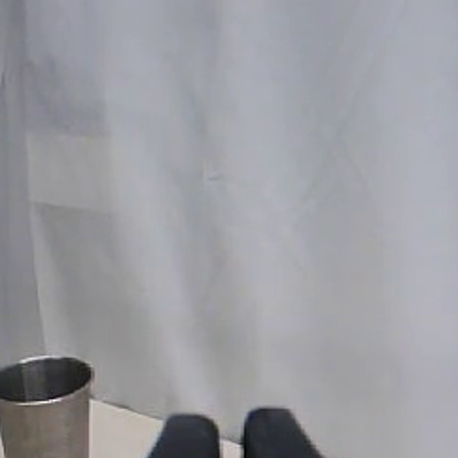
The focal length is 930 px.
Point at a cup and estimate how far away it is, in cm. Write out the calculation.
Location: (42, 441)
Endpoints: (2, 441), (88, 441)
Size in pixels = 88 - 2 = 86 px
True size ≈ 7.1 cm
Distance = focal length · true size / size in pixels = 930 · 7.1 / 86 = 76.8 cm
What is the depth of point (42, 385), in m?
0.846
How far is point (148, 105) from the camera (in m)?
0.881
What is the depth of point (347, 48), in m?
0.739
